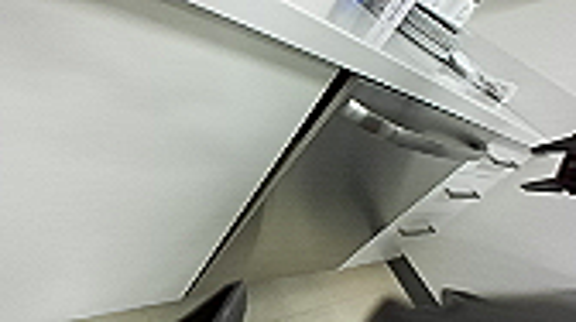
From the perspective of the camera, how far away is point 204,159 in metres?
0.486

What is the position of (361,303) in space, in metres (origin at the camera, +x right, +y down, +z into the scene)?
(0.313, 0.606, 1.320)

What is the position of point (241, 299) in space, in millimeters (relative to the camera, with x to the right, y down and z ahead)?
(-17, 52, 117)

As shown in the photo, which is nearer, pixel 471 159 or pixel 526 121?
pixel 471 159

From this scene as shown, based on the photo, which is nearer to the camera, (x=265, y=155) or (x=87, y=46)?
(x=87, y=46)

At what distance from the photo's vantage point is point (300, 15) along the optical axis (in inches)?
13.18

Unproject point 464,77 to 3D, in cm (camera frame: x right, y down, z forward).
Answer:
(63.6, -30.3, 112.0)

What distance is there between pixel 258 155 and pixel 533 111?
1174 mm

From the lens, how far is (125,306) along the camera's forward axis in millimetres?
755

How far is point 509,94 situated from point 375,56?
1072 mm

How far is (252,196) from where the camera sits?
622 mm

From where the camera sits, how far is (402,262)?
5.036 ft

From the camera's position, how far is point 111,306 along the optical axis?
2.407ft

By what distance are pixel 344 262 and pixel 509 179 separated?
0.711 m

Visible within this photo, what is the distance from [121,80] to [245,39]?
14.5 cm

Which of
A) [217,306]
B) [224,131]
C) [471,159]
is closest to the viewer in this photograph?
[217,306]

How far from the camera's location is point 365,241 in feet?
3.618

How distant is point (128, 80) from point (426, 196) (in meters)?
0.953

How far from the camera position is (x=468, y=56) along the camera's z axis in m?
1.349

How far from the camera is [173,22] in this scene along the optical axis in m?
0.316

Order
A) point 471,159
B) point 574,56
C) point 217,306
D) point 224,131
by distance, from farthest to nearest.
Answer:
point 574,56, point 471,159, point 224,131, point 217,306

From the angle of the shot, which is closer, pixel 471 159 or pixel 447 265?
pixel 471 159

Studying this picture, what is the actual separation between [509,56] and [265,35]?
1284 millimetres
